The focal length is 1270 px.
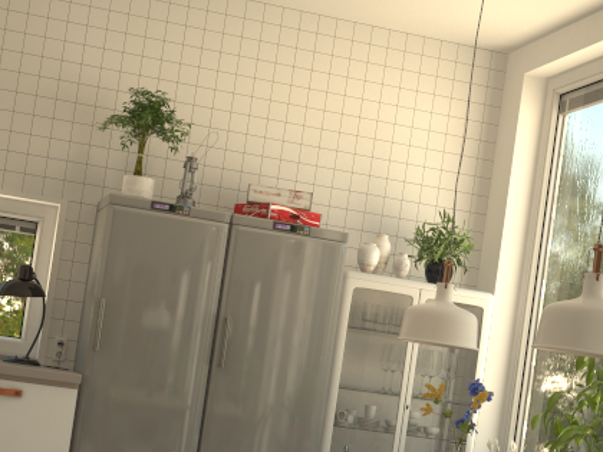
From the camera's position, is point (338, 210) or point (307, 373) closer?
point (307, 373)

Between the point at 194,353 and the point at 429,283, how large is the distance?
4.02 feet

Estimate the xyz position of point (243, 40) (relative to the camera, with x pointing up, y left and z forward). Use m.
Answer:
(0.93, 0.30, 6.50)

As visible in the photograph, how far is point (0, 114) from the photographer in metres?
6.15

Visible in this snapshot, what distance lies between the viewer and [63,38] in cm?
626

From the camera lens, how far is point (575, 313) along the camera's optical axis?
2655 millimetres

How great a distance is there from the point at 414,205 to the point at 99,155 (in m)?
1.65

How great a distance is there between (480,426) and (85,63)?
8.79 ft

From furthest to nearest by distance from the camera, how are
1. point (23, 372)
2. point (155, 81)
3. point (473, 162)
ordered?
point (473, 162), point (155, 81), point (23, 372)

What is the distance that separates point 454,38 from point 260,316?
189cm

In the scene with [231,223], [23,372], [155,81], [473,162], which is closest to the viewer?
[23,372]

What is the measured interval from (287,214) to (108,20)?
1.33 m

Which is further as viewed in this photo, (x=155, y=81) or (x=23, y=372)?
(x=155, y=81)

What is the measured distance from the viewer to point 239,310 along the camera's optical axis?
5871mm

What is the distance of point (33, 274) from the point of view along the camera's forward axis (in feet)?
19.6

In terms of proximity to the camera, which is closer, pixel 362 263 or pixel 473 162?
pixel 362 263

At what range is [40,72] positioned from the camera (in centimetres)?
622

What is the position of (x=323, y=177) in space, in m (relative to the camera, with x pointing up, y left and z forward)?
(0.25, -0.11, 6.56)

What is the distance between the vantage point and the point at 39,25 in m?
6.23

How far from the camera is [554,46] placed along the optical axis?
6.33 m

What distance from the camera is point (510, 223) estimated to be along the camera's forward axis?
6.56m

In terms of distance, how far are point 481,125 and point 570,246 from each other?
0.96 meters

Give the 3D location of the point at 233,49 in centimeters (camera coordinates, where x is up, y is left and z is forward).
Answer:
(89, 35, 648)
